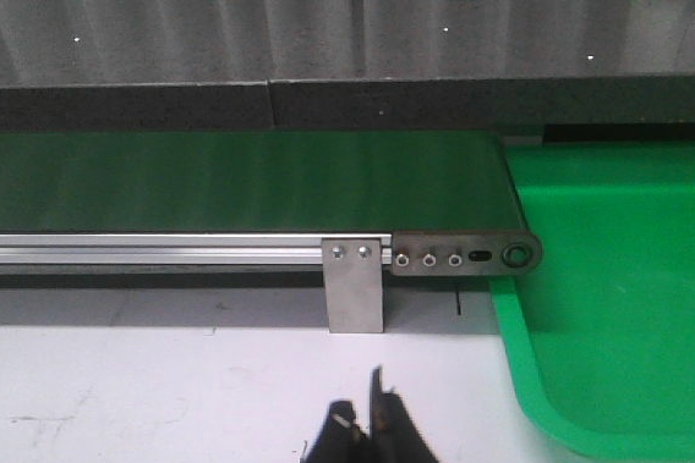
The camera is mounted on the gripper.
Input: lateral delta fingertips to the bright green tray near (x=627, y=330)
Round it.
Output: 16 cm to the right.
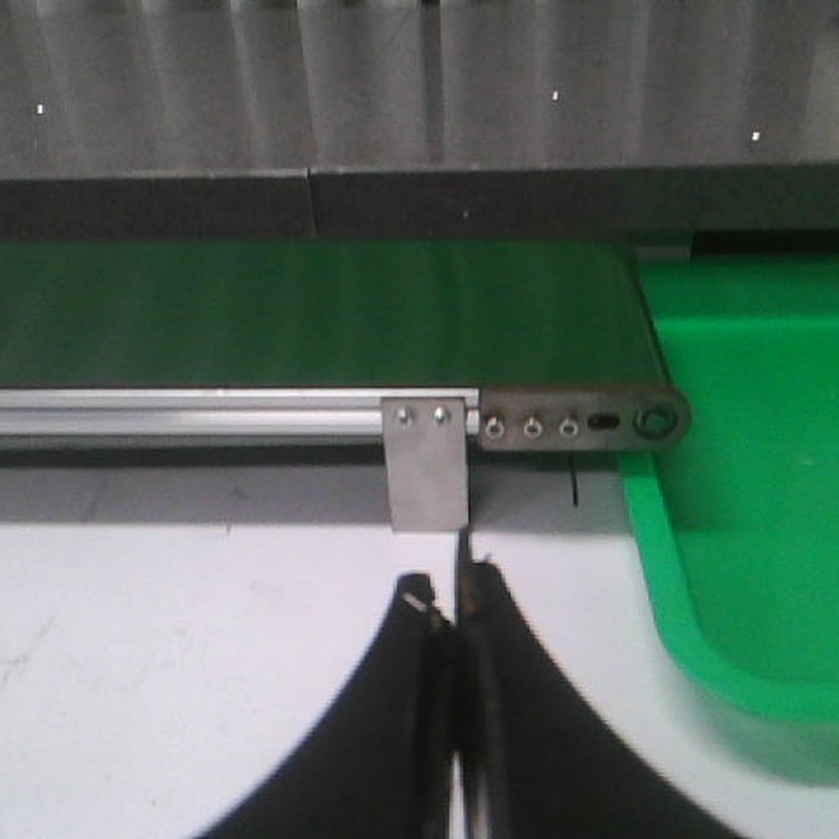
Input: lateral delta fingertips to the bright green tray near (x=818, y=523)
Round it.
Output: 16 cm to the right.
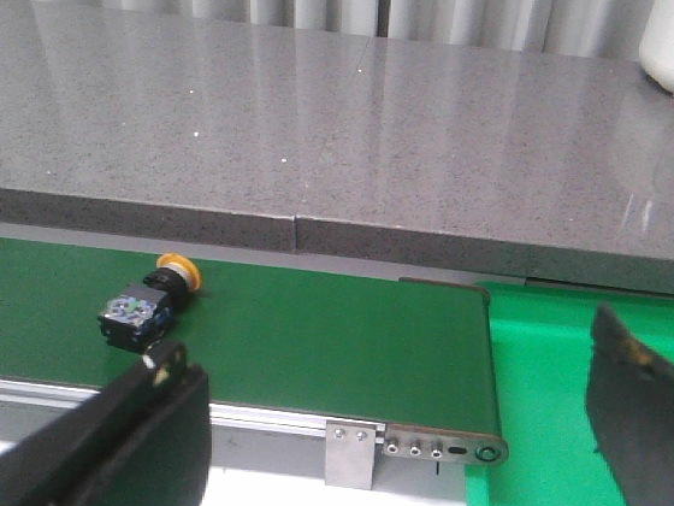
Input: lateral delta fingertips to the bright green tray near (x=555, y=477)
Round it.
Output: 13 cm to the right.
